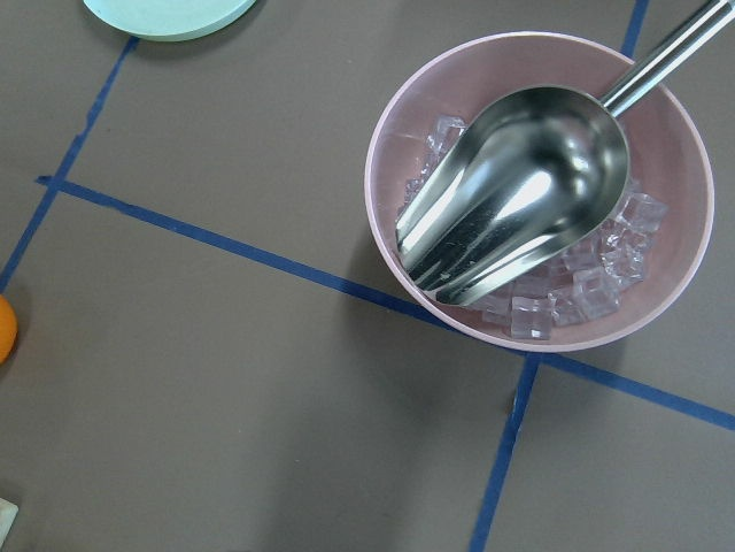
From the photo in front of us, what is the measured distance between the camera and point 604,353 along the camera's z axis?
1.248ft

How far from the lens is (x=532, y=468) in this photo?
365 mm

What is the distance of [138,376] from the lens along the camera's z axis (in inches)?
15.63

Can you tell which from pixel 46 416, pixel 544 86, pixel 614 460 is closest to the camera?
pixel 544 86

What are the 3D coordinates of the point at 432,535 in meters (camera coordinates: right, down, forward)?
(0.043, 0.177, 0.360)

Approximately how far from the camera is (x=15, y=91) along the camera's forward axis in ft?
1.523

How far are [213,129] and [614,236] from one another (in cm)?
32.1

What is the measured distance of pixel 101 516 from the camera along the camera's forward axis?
375 mm

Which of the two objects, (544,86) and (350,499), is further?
(350,499)

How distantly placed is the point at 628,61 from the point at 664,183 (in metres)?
0.081

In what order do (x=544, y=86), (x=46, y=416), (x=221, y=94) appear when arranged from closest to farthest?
1. (x=544, y=86)
2. (x=46, y=416)
3. (x=221, y=94)

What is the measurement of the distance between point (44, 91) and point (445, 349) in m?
0.408

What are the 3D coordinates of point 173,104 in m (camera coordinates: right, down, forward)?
(-0.166, -0.144, 0.451)

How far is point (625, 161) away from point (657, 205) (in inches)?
2.23

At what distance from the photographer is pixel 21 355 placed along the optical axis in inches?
15.98

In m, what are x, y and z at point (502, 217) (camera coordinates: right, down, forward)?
(0.083, -0.035, 0.331)

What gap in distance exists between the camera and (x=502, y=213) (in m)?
0.331

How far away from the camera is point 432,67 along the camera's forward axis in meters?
0.340

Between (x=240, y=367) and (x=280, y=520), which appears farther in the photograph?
(x=240, y=367)

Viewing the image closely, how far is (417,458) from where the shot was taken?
0.372m

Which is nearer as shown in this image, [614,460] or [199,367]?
[614,460]

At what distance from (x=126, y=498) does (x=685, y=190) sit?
426 millimetres

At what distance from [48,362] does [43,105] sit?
0.224 metres
